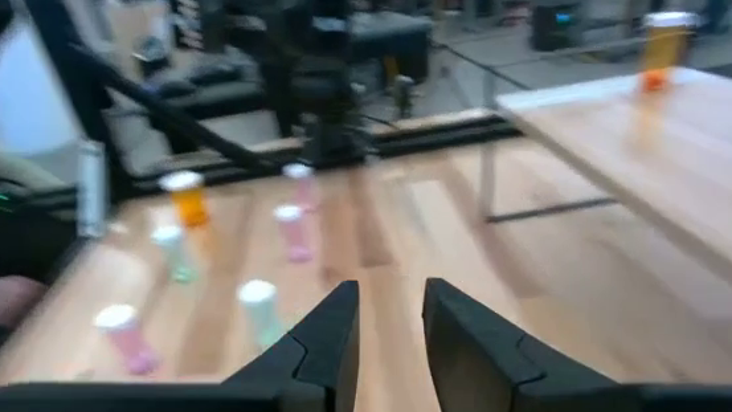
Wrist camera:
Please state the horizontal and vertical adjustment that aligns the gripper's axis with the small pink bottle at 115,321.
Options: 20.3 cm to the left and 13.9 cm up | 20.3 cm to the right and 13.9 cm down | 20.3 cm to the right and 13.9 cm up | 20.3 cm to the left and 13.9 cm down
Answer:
20.3 cm to the left and 13.9 cm down
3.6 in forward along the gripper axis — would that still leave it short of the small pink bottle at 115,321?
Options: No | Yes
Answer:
Yes
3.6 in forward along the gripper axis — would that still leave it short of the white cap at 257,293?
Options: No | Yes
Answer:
Yes
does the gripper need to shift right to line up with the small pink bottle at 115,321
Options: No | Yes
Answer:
No
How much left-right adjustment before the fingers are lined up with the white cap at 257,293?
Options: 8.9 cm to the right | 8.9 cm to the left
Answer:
8.9 cm to the left
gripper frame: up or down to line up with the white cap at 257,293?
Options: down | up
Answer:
down
